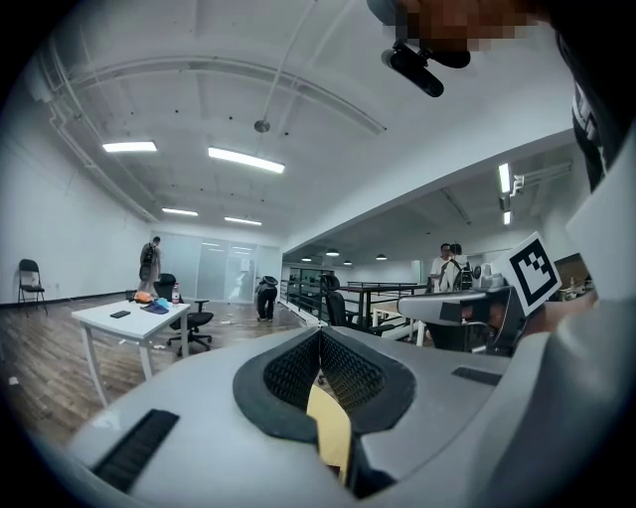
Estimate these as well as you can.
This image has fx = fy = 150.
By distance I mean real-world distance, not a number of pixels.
[request] How far would I have to move to get from pixel <278, 327> to pixel <299, 164> in a straight line?
[reply] around 12.2 ft
[request] what is distance of pixel <399, 128> to the camera
[reply] around 5.4 ft
[request] Which has the lower depth value, pixel <338, 194> or pixel <436, 199>?
[reply] pixel <338, 194>
[request] Compute the depth difference, pixel <299, 164> minus pixel <280, 170>.
[reply] around 3.1 ft
[request] How far is pixel <278, 327> from where the picture was taken?
[reply] around 9.9 ft
[request] what depth is pixel <419, 131> at
[reply] around 4.5 ft
[request] Any idea how far pixel <338, 194> is from pixel <280, 170>?
[reply] around 4.1 ft
